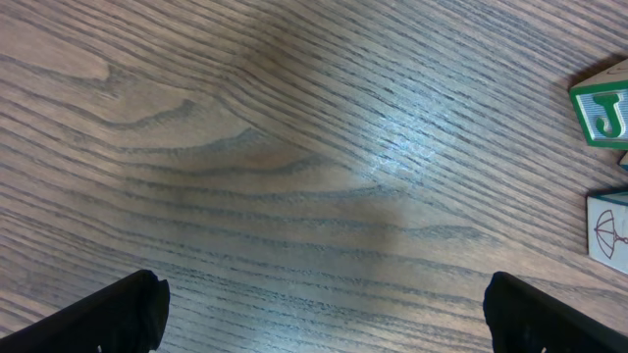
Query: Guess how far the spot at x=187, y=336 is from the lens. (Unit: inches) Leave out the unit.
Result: 6.3
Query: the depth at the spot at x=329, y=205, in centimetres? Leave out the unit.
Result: 15.1
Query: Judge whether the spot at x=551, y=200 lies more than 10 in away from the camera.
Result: no
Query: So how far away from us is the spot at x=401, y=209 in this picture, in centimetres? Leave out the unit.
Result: 15.1
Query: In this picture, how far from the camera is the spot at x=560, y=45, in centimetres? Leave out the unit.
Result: 14.0
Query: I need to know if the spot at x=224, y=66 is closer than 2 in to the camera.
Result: no
